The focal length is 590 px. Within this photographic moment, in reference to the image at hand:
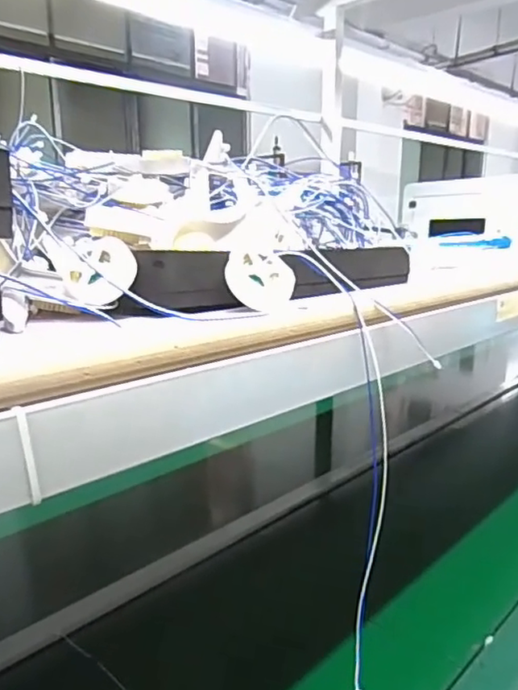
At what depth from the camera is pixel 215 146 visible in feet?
1.721

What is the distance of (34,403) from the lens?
9.07 inches

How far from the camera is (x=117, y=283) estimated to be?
34.2 centimetres

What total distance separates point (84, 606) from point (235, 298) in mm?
612

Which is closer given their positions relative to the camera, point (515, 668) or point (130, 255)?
point (130, 255)

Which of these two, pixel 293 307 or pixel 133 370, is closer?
pixel 133 370

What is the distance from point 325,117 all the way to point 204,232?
5.031 feet

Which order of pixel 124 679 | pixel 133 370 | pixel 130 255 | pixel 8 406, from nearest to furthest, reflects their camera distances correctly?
1. pixel 8 406
2. pixel 133 370
3. pixel 130 255
4. pixel 124 679

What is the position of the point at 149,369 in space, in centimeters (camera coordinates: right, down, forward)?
(-5.1, 1.1, 27.0)

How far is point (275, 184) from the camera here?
534 millimetres

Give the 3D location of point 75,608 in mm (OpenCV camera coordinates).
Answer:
(-254, 364, 774)

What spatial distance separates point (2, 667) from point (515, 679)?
0.597m

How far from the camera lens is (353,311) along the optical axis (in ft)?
1.289

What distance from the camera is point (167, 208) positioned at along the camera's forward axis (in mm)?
439

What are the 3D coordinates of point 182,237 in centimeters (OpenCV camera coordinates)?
(-5.1, -7.1, 39.2)

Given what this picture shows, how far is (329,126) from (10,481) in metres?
1.755

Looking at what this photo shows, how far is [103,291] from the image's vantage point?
0.343m

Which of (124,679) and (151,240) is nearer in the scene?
(151,240)

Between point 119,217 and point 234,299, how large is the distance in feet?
0.318

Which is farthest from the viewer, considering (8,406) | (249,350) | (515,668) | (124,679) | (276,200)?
(124,679)

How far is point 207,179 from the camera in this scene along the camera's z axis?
18.40 inches

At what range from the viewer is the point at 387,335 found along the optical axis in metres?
0.426

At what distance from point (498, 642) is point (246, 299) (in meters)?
0.624
